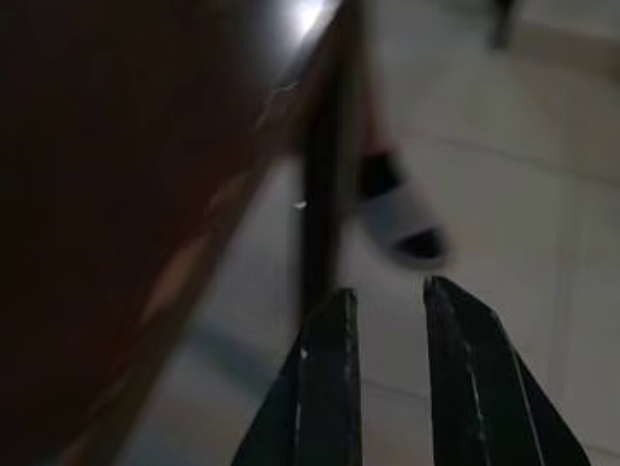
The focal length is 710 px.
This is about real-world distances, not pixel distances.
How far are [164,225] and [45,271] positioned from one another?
4.5cm

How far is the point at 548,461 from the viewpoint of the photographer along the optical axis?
7.3 cm

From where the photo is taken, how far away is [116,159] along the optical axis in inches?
11.63

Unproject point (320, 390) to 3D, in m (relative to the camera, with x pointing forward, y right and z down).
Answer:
(0.082, 0.001, 0.018)

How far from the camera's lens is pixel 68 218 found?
27.3cm

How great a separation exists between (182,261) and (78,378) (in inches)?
2.18

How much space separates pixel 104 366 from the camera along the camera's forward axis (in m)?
0.233

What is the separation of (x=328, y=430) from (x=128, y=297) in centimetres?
18.5

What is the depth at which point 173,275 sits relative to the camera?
0.257 meters

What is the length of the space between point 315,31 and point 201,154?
106 mm

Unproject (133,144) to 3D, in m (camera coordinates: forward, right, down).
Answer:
(0.302, -0.074, -0.038)

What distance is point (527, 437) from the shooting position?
0.245ft

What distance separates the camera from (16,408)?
0.727 feet

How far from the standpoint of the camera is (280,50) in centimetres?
35.0

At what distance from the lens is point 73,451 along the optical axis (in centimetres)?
21.6

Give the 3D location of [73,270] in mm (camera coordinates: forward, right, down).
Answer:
(257, -84, 13)
